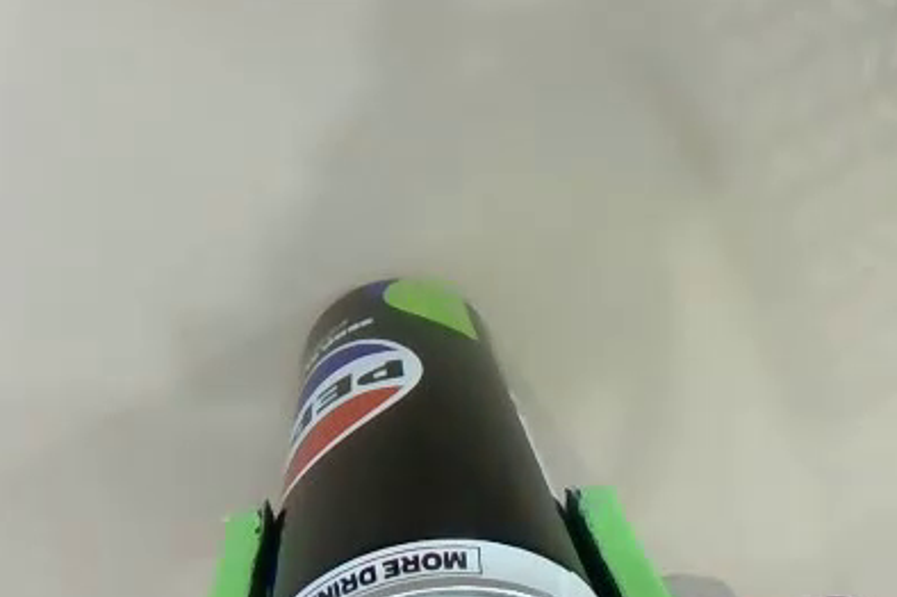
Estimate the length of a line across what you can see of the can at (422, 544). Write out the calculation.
True span ≈ 4.7 cm
Edges: (278, 544), (572, 544)
Span in the image = 572 - 278 = 294 px
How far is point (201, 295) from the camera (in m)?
0.232
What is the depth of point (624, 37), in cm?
21.8
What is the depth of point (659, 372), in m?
0.248
